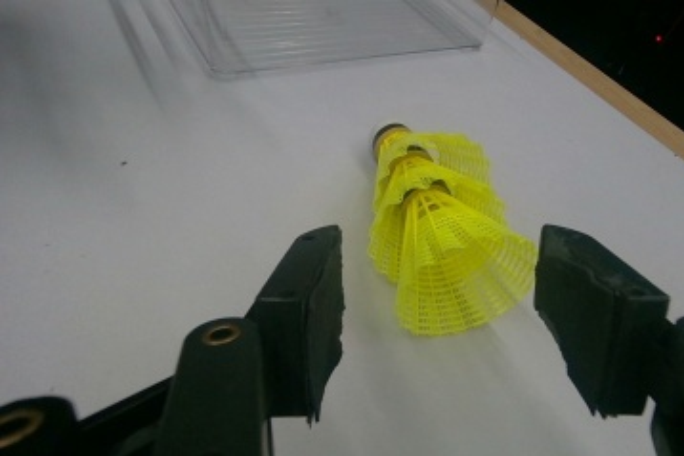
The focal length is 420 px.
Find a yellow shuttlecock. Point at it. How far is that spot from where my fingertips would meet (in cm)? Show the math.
Where the fingertips would meet: at (436, 260), depth ≈ 11.2 cm
Yellow shuttlecock: at (446, 248), depth ≈ 16.2 cm
Ahead = object depth - fingertip depth = 16.2 - 11.2 = 5.0 cm
Right of the fingertips ≈ 0.8 cm
Down from the fingertips ≈ -0.1 cm
Straight-line distance = √(ahead² + right² + down²) = √(5.0² + 0.8² + (-0.1)²) = 5.1 cm
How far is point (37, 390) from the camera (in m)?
0.144
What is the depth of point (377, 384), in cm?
17.2
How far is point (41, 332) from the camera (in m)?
0.156
